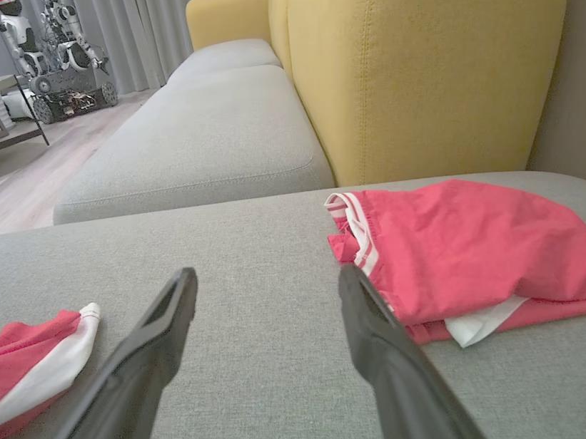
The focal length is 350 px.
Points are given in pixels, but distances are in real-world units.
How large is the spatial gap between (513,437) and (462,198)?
21.4cm

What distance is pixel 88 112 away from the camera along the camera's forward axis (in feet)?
10.035

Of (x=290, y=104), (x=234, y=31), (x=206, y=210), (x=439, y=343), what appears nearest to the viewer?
(x=439, y=343)

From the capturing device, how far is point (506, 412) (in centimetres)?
21.0

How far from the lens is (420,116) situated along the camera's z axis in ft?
1.861

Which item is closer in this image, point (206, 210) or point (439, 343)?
point (439, 343)

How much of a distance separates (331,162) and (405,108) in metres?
0.211

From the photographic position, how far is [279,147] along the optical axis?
0.721m

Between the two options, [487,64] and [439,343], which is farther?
[487,64]

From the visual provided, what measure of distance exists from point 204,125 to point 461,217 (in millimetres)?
649

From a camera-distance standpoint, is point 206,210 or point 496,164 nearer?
point 206,210

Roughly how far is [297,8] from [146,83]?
303.9 centimetres

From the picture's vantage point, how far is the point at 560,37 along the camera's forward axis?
544mm

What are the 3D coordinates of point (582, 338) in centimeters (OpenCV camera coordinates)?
(20.1, 8.3, 24.9)

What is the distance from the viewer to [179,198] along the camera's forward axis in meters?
0.647

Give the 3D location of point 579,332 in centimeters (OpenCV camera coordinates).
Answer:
(20.2, 8.0, 25.4)

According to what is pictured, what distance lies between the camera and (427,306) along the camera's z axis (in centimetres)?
24.1

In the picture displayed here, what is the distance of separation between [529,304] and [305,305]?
166mm

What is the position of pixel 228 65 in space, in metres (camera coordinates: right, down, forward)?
(-0.317, -0.751, 1.752)

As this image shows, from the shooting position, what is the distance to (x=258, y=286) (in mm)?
313

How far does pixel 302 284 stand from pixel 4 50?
175.60 inches

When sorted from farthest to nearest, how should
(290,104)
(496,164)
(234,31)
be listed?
1. (234,31)
2. (290,104)
3. (496,164)

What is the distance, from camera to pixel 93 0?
3.203 m
